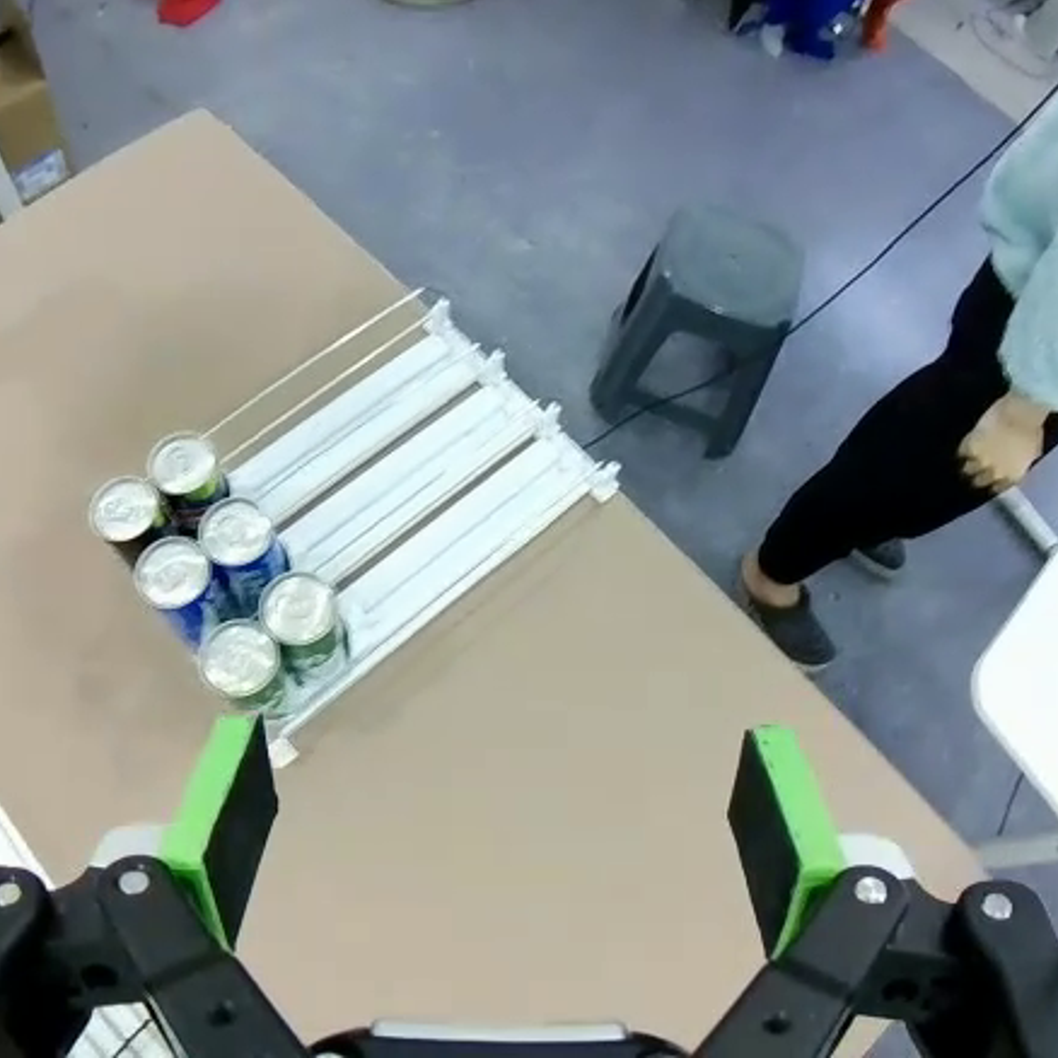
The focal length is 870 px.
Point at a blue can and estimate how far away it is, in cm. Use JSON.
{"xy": [240, 544], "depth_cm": 57.9}
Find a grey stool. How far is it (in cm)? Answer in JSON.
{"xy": [723, 274], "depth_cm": 149.7}
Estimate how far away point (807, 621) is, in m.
1.64
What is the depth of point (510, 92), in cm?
220.8
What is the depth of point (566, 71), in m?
2.27
